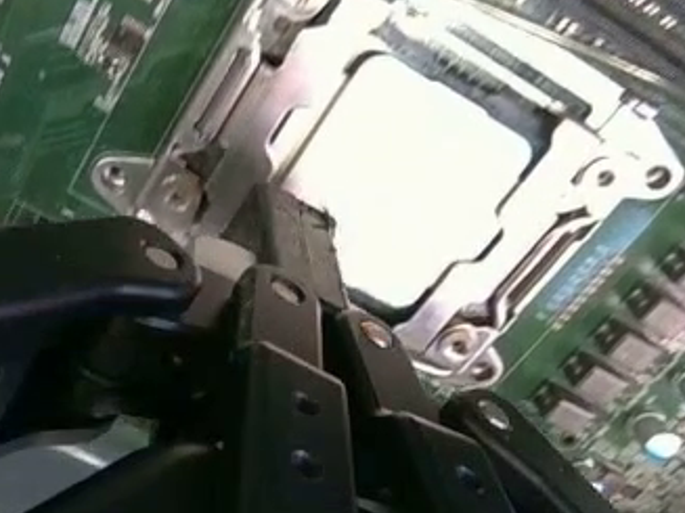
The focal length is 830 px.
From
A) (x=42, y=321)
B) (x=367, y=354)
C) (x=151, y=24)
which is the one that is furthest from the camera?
(x=151, y=24)

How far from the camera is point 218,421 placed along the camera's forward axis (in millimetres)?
93

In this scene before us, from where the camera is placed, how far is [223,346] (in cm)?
11.0

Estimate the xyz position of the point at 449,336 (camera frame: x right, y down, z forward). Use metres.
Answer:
(0.023, 0.017, 0.186)

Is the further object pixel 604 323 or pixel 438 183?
pixel 604 323

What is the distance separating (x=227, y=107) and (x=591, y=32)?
0.069 meters

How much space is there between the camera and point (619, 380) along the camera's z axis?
198 millimetres

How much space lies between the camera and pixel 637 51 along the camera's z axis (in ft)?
0.545

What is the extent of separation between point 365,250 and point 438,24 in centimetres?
4.6

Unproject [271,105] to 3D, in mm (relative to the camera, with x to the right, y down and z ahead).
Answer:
(-14, -28, 157)

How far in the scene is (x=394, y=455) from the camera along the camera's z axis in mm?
100

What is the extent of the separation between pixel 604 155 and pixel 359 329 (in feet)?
0.244

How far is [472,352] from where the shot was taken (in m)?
0.191

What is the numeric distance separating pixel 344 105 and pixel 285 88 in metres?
0.011

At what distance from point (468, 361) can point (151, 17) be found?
0.335ft

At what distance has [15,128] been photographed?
0.528 feet

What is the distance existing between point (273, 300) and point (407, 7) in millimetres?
68

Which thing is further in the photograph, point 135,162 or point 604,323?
point 604,323

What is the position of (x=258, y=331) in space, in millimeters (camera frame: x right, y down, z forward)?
(-11, 10, 105)

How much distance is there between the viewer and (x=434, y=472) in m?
0.093

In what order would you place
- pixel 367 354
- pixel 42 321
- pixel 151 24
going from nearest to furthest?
pixel 42 321 < pixel 367 354 < pixel 151 24

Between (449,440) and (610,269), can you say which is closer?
(449,440)

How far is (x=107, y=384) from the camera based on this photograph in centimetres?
10.4
